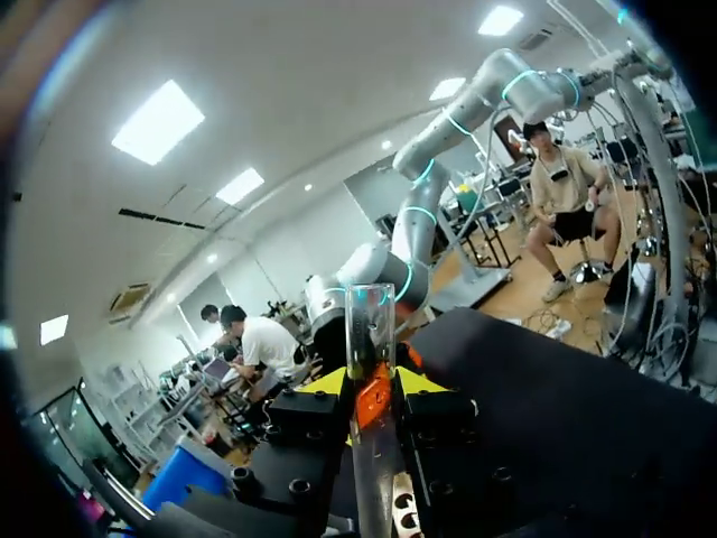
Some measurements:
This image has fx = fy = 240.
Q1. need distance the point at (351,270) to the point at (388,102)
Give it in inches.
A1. 135.8 inches.

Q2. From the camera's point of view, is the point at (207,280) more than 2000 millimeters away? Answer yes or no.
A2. Yes.

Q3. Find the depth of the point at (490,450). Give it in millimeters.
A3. 249 millimeters.

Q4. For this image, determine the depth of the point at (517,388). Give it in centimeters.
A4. 32.1 centimeters.

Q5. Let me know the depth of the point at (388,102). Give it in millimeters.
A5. 2739 millimeters.

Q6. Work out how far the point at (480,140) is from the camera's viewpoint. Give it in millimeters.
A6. 4760 millimeters.

